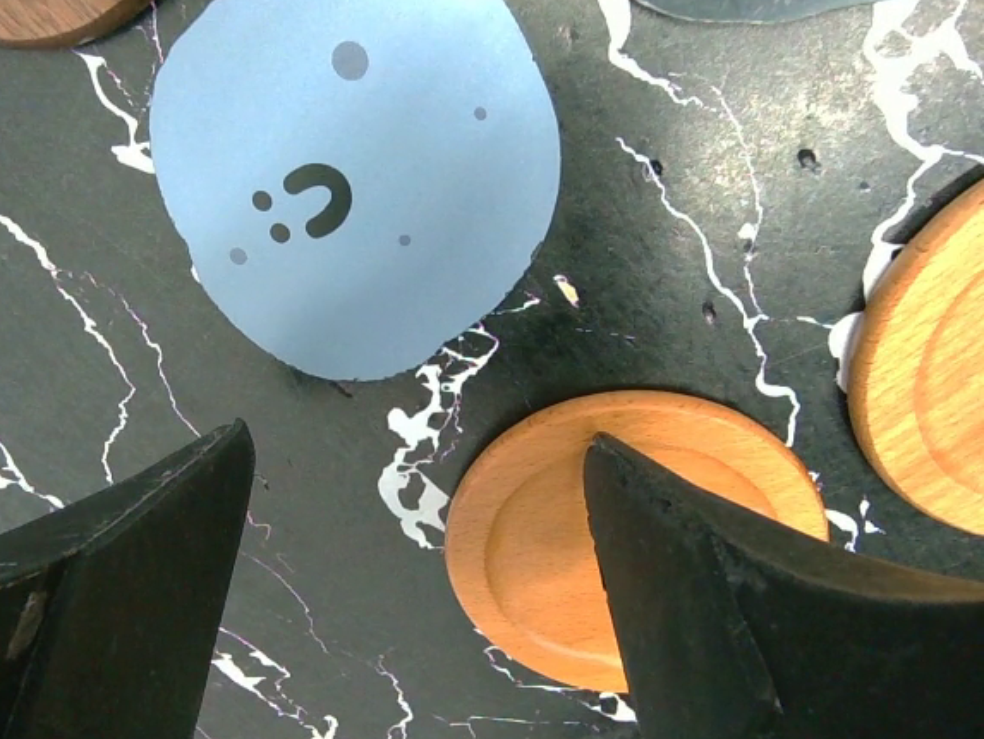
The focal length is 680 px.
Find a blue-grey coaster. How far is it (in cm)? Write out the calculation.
Pixel: (356, 141)
Opposite edges: (187, 242), (536, 68)
Apparent span = √((536 - 187)² + (242 - 68)²) = 390 px
Real span ≈ 8.1 cm
Distance from the camera = focal length × real span / apparent span = 680 × 8.1 / 390 = 14.1 cm
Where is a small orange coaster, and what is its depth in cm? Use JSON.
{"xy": [521, 549], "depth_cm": 16.6}
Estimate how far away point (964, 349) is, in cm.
13.1
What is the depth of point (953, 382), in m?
0.134
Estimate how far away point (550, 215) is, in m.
0.135
